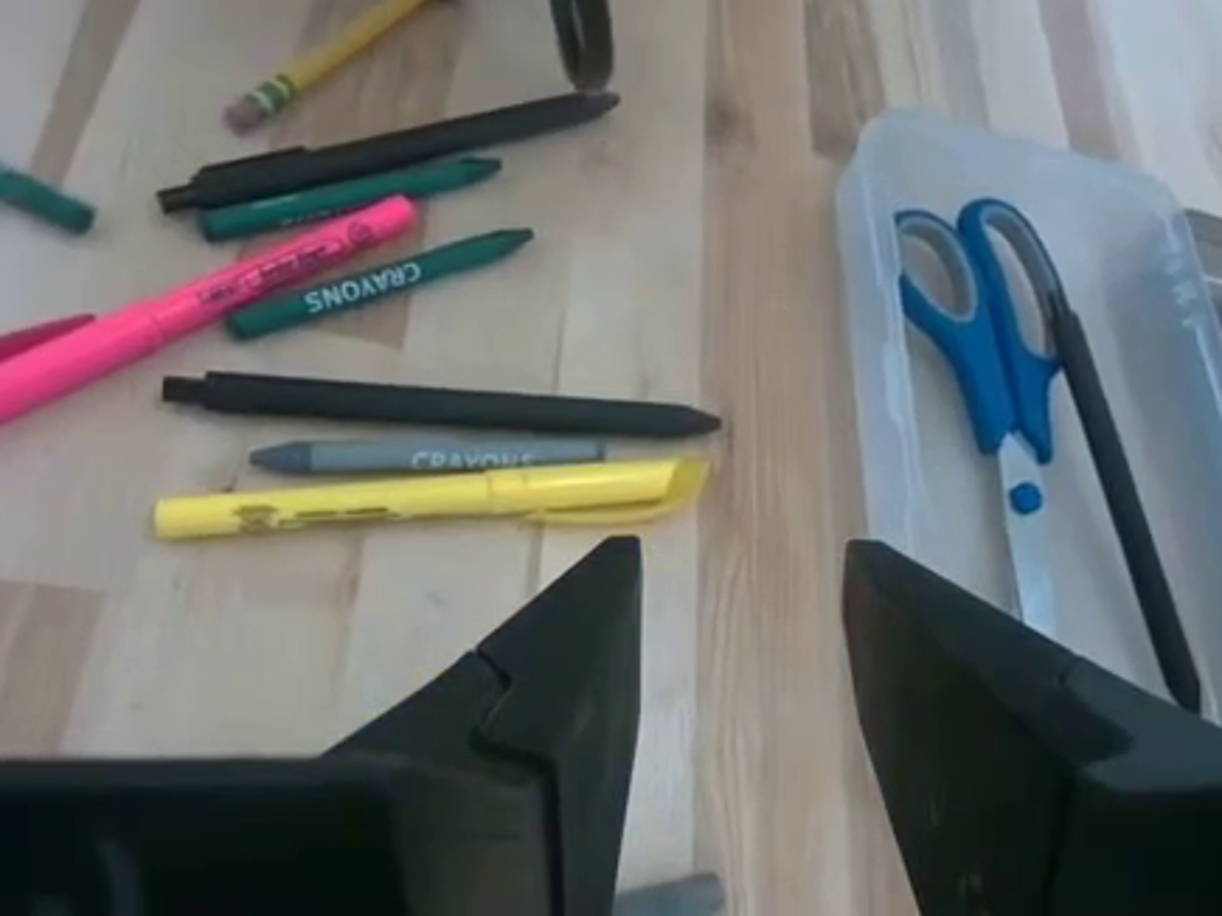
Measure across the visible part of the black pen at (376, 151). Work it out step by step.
Actual size ≈ 14.4 cm
Edges: (158, 198), (617, 100)
Size in the image = sqrt((617 - 158)^2 + (198 - 100)^2) = 469 px
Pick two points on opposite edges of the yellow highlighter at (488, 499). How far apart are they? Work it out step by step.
Actual size ≈ 13.3 cm
Edges: (155, 516), (699, 489)
Size in the image = sqrt((699 - 155)^2 + (516 - 489)^2) = 545 px
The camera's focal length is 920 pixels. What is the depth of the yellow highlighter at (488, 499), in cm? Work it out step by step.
Depth = focal length * actual size / size in the image = 920 * 13.3 / 545 = 22.5 cm
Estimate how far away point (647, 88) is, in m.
0.321
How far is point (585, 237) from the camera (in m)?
0.284
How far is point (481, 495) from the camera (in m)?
0.230
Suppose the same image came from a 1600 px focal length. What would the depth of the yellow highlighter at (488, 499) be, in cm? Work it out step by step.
Depth = focal length * actual size / size in the image = 1600 * 13.3 / 545 = 39.0 cm
